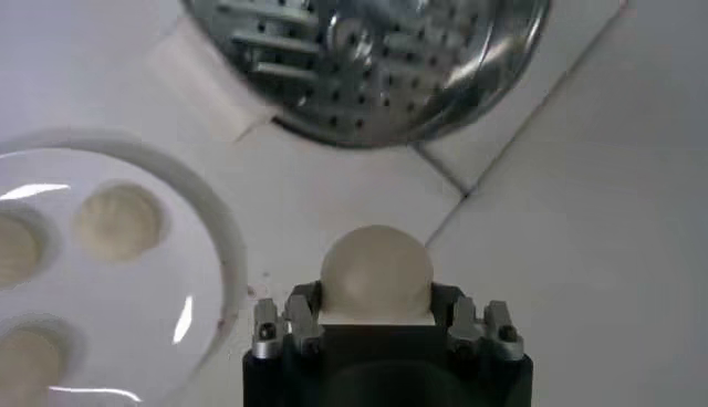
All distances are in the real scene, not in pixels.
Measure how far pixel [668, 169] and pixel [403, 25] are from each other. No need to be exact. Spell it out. Sixty-six centimetres
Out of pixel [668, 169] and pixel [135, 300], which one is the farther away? Pixel [668, 169]
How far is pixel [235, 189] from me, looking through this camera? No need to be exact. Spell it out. Forty-seven centimetres
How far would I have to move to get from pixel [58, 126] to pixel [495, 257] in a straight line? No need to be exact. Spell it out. Sixty-three centimetres
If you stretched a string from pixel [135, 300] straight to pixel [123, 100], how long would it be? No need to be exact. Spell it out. Twenty-five centimetres
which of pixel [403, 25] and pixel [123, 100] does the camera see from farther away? Pixel [123, 100]
